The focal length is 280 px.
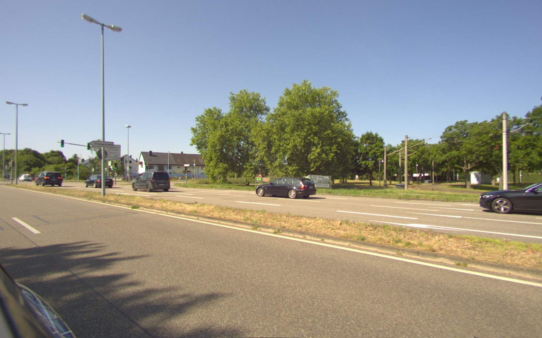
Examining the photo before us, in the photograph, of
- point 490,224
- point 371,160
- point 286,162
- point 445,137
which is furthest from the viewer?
point 371,160

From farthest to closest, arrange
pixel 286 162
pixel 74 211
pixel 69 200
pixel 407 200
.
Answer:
1. pixel 286 162
2. pixel 407 200
3. pixel 69 200
4. pixel 74 211

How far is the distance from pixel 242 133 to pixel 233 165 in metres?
5.43

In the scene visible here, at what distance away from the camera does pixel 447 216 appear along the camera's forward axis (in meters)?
10.2

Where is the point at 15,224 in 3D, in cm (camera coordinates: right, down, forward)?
(-757, 165, 848)

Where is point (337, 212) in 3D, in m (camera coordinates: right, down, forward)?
(2.69, 1.65, 10.74)

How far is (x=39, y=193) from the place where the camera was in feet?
71.1

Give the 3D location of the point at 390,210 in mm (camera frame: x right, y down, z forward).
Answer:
(5332, 1765, 12102)

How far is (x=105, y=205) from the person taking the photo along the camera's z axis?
1324cm

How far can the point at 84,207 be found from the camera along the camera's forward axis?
12704 millimetres

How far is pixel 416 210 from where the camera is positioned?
12174mm

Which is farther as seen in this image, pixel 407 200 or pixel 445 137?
pixel 445 137

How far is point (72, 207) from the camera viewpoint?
41.5 feet

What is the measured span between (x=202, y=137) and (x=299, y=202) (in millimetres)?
38942

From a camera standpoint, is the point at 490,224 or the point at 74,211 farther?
the point at 74,211

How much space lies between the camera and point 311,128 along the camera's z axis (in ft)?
114

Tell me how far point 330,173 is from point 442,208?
75.5 ft

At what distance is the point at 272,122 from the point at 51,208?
2825 centimetres

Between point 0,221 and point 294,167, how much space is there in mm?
30407

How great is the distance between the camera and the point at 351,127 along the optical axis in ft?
120

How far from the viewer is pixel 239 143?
152 ft

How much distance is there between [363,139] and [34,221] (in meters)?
53.6

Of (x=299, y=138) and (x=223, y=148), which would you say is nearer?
(x=299, y=138)
